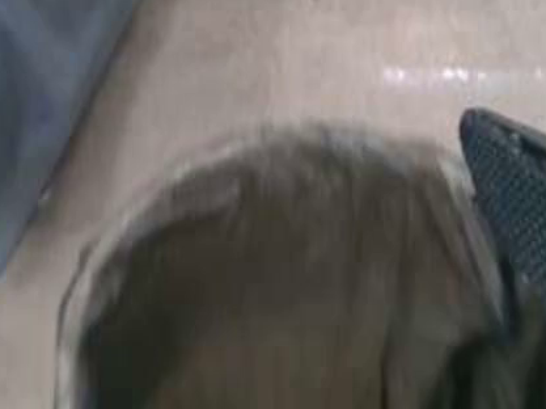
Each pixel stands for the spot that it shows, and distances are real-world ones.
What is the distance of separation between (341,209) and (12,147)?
391 millimetres

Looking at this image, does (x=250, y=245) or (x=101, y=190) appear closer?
(x=250, y=245)

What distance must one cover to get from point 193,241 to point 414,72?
60.7 cm

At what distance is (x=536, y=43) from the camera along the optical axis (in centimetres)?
95.2

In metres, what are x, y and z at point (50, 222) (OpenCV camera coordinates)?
(-0.280, 0.020, 0.782)

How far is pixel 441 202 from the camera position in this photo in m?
0.36

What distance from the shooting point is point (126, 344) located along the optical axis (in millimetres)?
366

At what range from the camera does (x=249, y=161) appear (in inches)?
15.60

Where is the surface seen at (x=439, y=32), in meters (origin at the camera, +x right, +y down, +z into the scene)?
(0.235, -0.189, 0.990)

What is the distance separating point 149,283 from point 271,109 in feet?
1.77

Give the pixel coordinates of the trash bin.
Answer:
(291, 342)

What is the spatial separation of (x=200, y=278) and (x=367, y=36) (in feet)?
2.17

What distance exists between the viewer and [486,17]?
3.301 feet

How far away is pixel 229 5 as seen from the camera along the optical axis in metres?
1.08

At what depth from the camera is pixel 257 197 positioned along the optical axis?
1.292 feet

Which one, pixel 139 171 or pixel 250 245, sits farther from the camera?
pixel 139 171

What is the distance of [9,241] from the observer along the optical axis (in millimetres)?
726
